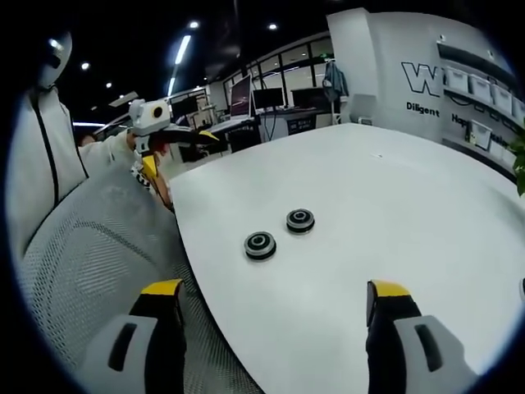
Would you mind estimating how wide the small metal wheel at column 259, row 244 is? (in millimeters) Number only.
43
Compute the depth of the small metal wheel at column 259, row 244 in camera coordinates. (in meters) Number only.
0.225
